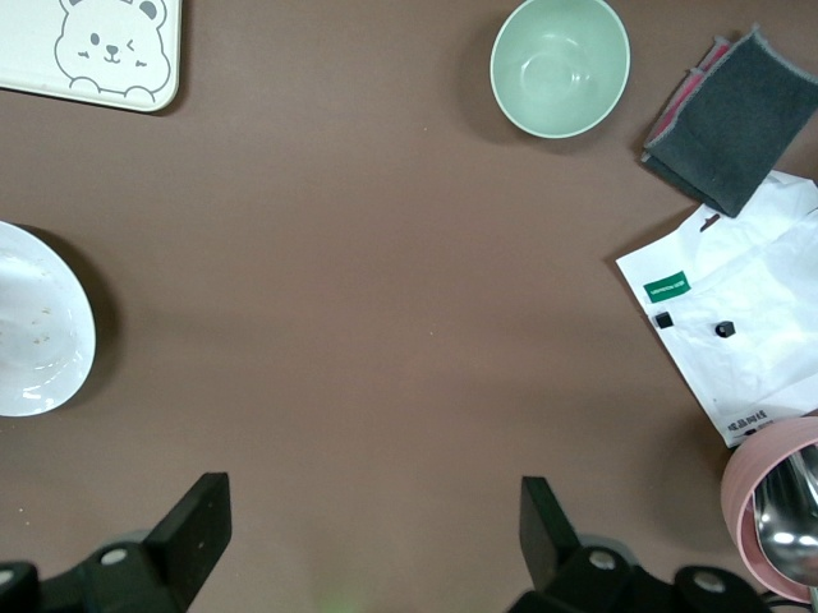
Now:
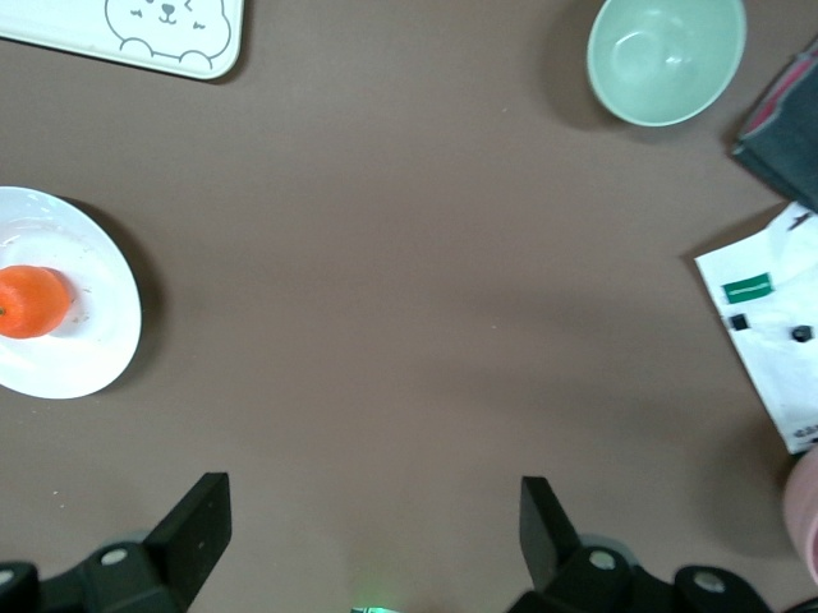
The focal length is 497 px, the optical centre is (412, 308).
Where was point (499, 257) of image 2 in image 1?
[431, 266]
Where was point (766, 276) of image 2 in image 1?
[681, 275]
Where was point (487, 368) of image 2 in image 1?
[428, 373]
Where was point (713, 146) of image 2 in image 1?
[623, 154]
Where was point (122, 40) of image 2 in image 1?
[71, 79]
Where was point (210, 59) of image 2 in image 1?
[152, 93]
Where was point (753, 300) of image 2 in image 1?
[673, 298]
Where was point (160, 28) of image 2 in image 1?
[106, 67]
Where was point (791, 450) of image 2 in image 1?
[728, 443]
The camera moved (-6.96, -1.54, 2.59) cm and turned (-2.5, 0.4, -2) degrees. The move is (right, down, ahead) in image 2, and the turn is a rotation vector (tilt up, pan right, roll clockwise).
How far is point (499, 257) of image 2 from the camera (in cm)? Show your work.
In image 1: (431, 266)
Lens distortion: small
Corrected for the turn = (431, 266) rotated by (2.5, -0.4, 2) degrees = (429, 245)
Disparity in x = 429 − 499 = -70 px
Pixels from centre = 429 − 412 = 17 px
Depth = (focal length × move right − pixels from centre × move ahead) ÷ disparity = (497 × (-6.96) − 17 × 2.59) ÷ (-70) = (-3459.12 − 44.03) ÷ (-70) = -3503.15 ÷ (-70) = 50.0 cm
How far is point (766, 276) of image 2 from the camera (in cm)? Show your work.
In image 1: (681, 275)
Lens distortion: small
Corrected for the turn = (681, 275) rotated by (2.5, -0.4, 2) degrees = (679, 263)
Disparity in x = 679 − 766 = -87 px
Pixels from centre = 679 − 412 = 267 px
Depth = (focal length × move right − pixels from centre × move ahead) ÷ disparity = (497 × (-6.96) − 267 × 2.59) ÷ (-87) = (-3459.12 − 691.53) ÷ (-87) = -4150.65 ÷ (-87) = 47.7 cm
